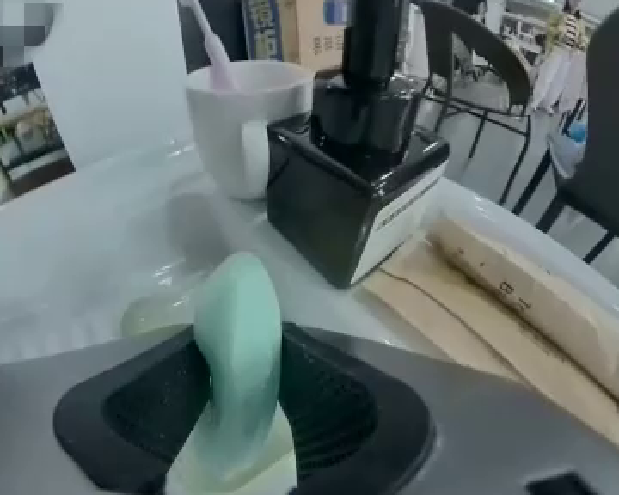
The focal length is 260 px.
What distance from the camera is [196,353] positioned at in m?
0.09

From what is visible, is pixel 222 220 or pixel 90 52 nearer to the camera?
pixel 222 220

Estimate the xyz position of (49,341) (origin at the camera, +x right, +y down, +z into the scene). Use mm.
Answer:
(-132, 58, 95)

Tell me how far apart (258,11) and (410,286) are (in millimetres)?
610

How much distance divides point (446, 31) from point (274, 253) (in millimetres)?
970

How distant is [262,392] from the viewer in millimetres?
97

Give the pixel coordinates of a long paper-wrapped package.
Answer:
[551, 296]

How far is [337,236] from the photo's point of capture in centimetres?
11.2

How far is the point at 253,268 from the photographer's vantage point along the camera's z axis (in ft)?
0.31

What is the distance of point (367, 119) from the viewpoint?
3.78 inches

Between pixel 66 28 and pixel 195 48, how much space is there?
0.41 meters

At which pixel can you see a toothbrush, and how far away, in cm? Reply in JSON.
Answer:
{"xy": [215, 57], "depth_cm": 12.8}

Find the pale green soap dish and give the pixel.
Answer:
(147,315)

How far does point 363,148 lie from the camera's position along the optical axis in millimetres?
103

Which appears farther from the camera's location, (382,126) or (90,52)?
(90,52)

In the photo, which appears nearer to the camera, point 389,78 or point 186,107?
point 389,78

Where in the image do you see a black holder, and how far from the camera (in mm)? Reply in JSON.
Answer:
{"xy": [363, 172], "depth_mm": 96}

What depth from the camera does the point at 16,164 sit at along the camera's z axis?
80.4cm

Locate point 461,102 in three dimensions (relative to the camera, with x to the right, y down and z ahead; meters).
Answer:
(0.552, -0.469, 0.797)

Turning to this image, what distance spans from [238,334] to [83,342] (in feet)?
0.33

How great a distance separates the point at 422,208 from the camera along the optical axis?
0.13 meters
